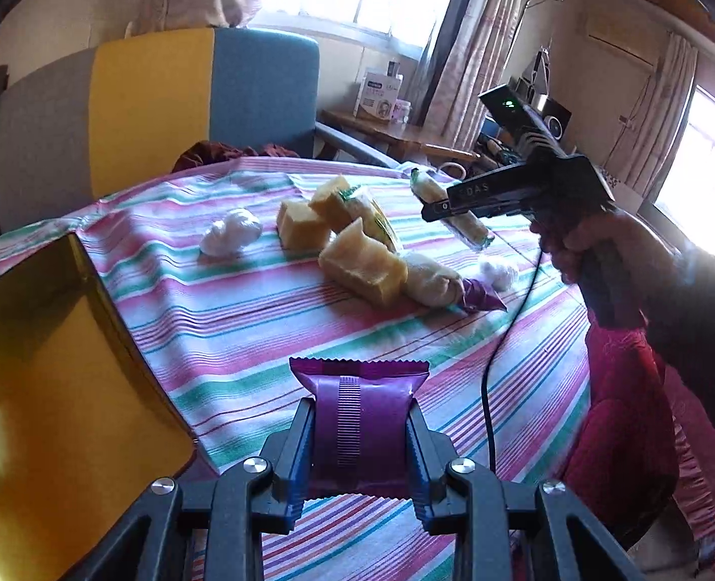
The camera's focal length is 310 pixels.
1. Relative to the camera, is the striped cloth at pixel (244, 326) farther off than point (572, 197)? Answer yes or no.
Yes
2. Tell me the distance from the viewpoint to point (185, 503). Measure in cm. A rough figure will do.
Approximately 6 cm
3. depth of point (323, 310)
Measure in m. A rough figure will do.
Approximately 0.28 m
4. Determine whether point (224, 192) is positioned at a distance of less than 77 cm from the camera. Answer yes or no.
Yes
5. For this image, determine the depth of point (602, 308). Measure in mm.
Approximately 191 mm
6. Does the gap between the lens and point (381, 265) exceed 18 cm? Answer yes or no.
Yes
